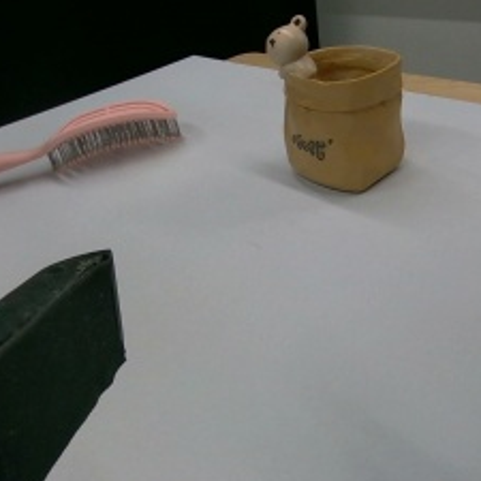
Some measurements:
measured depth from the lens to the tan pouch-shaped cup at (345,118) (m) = 0.282
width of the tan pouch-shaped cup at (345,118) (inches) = 3.0
